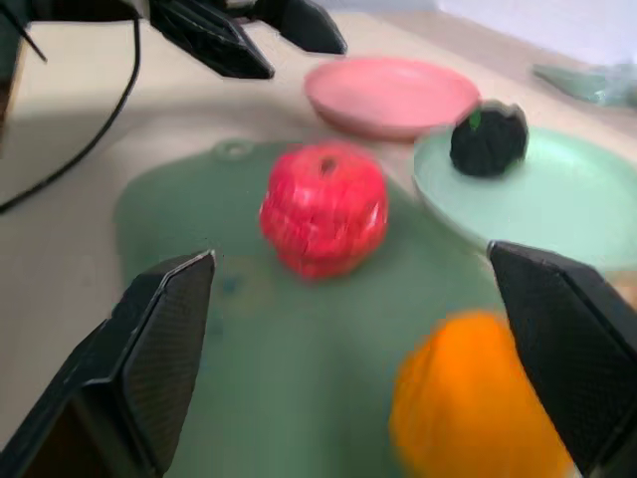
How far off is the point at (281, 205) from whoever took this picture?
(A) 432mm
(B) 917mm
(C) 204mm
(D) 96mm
C
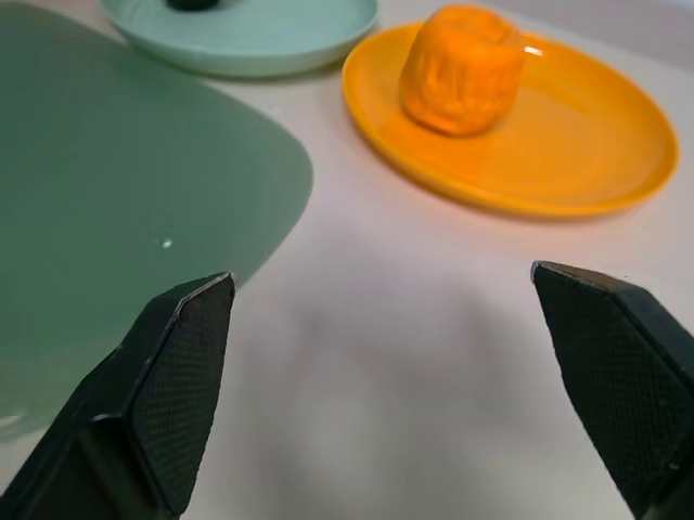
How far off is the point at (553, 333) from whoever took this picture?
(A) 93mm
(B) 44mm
A
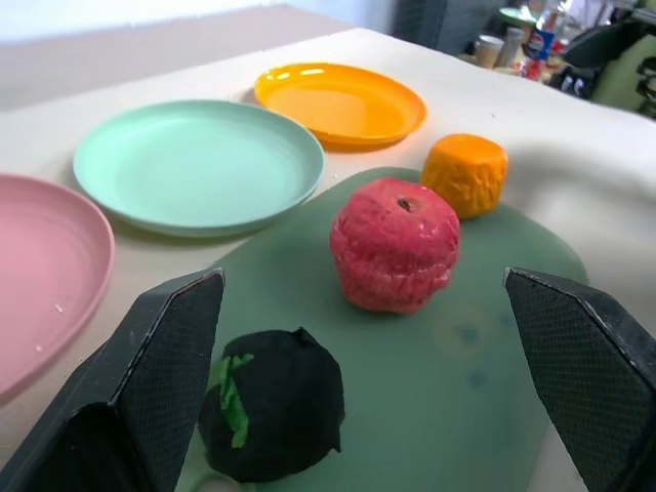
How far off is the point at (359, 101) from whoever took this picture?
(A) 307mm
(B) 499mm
B
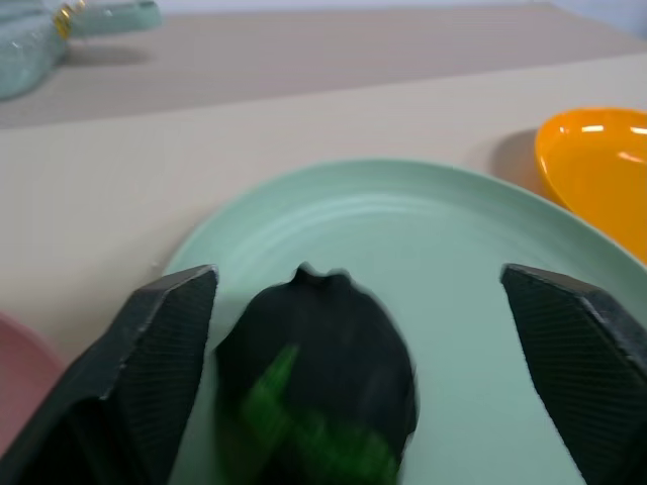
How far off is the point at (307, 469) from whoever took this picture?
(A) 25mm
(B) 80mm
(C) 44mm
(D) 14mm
B
